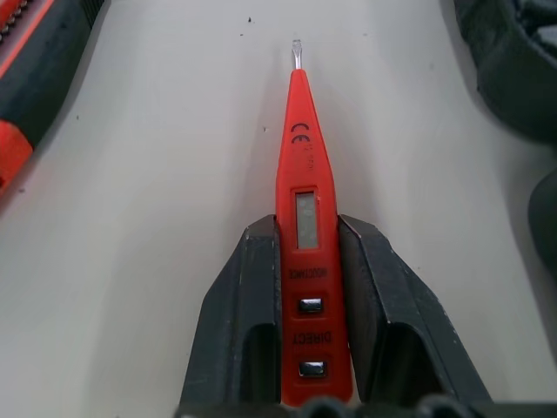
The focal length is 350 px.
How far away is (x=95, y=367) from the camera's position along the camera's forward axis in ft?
0.289

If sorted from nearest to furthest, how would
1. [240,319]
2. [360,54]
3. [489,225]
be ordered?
[240,319]
[489,225]
[360,54]

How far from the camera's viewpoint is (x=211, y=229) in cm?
10.3

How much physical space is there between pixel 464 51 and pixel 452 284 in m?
0.091

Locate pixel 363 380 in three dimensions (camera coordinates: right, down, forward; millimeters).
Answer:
(17, 34, 69)

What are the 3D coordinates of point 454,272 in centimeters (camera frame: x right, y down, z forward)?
(4.8, 1.7, 9.4)

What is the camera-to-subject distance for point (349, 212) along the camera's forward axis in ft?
0.339

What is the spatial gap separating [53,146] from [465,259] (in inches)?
5.16

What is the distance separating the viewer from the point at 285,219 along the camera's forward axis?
0.289ft

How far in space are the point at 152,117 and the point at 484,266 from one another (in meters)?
0.112

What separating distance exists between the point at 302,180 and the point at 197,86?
0.189 ft

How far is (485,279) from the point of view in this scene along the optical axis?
9.3 centimetres

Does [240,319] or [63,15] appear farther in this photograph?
[63,15]

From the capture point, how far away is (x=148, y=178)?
0.353ft

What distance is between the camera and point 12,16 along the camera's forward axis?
0.110m

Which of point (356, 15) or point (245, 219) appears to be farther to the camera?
point (356, 15)

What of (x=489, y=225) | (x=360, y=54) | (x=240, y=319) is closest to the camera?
(x=240, y=319)

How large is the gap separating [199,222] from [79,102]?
2.47 inches

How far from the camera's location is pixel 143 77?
121 millimetres

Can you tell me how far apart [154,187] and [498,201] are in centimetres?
10.5

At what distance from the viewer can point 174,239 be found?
0.331ft

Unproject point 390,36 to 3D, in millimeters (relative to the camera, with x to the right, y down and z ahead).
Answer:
(42, -66, 128)

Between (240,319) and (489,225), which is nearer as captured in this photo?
(240,319)
